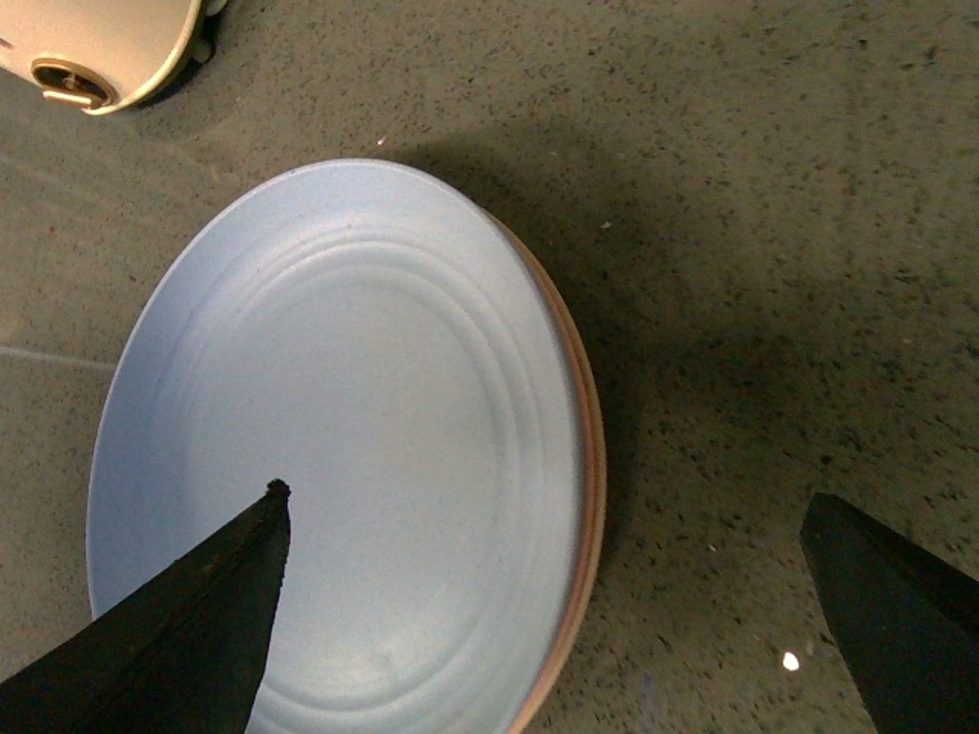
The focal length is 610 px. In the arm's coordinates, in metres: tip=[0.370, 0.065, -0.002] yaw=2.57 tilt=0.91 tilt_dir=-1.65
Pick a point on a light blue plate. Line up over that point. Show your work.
Light blue plate: pixel (344, 476)
Where the gripper would land: (682, 520)
Gap right in the picture ~ -0.115 m
Gap up in the picture ~ 0.014 m
Picture right, in the arm's axes = (cos(yaw), sin(yaw)) = (cos(2.57), sin(2.57)) = (-0.841, 0.541)
Picture up, in the arm's axes = (-sin(yaw), cos(yaw)) = (-0.541, -0.841)
Move = gap right * picture right + gap up * picture up = -0.115 * (-0.841, 0.541) + 0.014 * (-0.541, -0.841) = (0.089, -0.074) m
Goal = tip + move = (0.370, 0.065) + (0.089, -0.074) = (0.459, -0.009) m
Length of the move = sqrt(0.089**2 + (-0.074)**2) = 0.116 m
Lined up to begin with (within 0.02 m)? 0.116 >= 0.02, so no
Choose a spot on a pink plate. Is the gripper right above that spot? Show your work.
Pink plate: pixel (589, 461)
Where the gripper would land: (682, 520)
Gap right in the picture ~ -0.016 m
Gap up in the picture ~ 0.015 m
Picture right, in the arm's axes = (cos(yaw), sin(yaw)) = (cos(2.57), sin(2.57)) = (-0.841, 0.541)
Picture up, in the arm's axes = (-sin(yaw), cos(yaw)) = (-0.541, -0.841)
Move = gap right * picture right + gap up * picture up = -0.016 * (-0.841, 0.541) + 0.015 * (-0.541, -0.841) = (0.005, -0.021) m
Goal = tip + move = (0.370, 0.065) + (0.005, -0.021) = (0.375, 0.044) m
Length of the move = sqrt(0.005**2 + (-0.021)**2) = 0.022 m
Lined up (within 0.02 m)? 0.022 >= 0.02, so no
